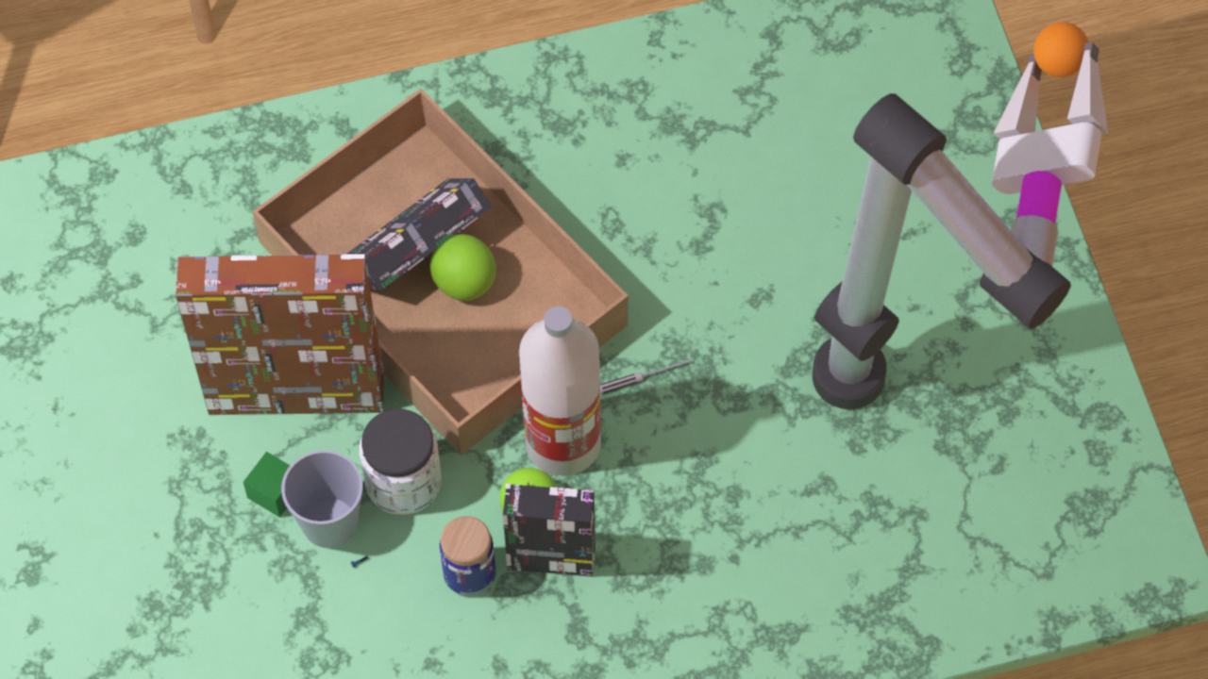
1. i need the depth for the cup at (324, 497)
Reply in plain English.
It's about 3.56 m away.
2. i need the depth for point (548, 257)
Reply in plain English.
It's about 3.70 m away.
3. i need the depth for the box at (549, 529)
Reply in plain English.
It's about 3.41 m away.
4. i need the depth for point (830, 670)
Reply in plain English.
It's about 3.46 m away.
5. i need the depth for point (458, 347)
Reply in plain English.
It's about 3.65 m away.
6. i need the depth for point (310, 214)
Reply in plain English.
It's about 3.73 m away.
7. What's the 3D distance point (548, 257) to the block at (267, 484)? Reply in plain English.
Around 0.45 m, point to point.
